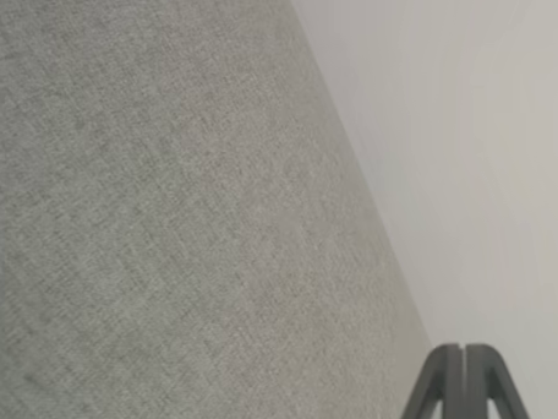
The depth of the surface at (x=224, y=343) is 0.24m.
Seen from the camera, the surface at (x=0, y=259) lies at a depth of 0.19m.
The surface at (x=0, y=259) lies at a distance from the surface at (x=165, y=390) of about 0.06m.
In this image, the depth of the surface at (x=228, y=80) is roughly 0.30m.
Measured from the camera, the surface at (x=207, y=398) is 0.22m away.
The surface at (x=14, y=309) appears at a camera distance of 0.18m.
